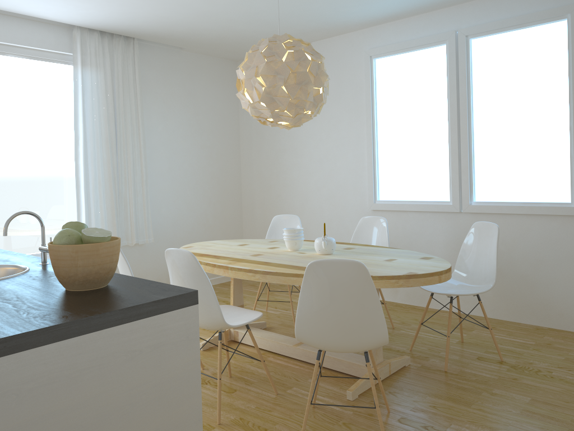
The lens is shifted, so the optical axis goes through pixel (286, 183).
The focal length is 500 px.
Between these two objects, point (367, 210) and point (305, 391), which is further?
point (367, 210)

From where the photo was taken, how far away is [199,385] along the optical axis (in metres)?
1.42

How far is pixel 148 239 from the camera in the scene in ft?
16.8

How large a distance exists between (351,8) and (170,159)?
97.8 inches

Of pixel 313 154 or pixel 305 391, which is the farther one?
pixel 313 154

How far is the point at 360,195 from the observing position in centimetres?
506

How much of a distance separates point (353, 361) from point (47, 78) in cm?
364

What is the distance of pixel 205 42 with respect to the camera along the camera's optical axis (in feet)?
17.3

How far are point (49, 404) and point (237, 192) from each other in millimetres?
5077

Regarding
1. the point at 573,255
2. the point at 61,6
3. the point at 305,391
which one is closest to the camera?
the point at 305,391

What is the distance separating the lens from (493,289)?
4203 millimetres

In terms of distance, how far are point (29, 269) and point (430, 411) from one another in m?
2.08

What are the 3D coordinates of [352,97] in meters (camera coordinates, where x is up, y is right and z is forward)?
(0.89, 0.67, 5.08)

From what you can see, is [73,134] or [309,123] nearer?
[73,134]

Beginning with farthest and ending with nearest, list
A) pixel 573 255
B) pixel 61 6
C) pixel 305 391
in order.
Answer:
pixel 61 6 > pixel 573 255 > pixel 305 391

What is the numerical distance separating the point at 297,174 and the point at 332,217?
667 mm

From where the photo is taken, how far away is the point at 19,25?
4289mm

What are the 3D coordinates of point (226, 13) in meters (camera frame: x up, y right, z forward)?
(1.50, -0.53, 4.36)

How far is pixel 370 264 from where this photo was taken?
293cm

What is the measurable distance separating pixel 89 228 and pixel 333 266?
3.48 ft

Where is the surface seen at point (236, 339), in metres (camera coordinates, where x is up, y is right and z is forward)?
(-1.19, -0.38, 3.79)

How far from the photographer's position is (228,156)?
6.07 metres

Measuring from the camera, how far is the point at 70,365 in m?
1.14
